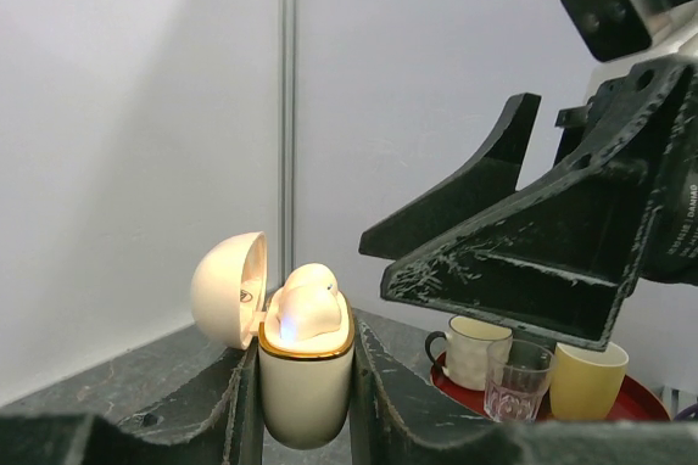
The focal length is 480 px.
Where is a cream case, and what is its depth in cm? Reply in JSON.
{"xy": [303, 330], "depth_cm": 10.7}
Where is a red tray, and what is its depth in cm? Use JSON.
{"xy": [637, 403], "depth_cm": 65.2}
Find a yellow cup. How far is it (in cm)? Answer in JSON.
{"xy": [588, 377], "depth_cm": 57.1}
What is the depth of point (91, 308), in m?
0.742
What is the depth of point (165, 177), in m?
0.794
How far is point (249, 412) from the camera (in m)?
0.087
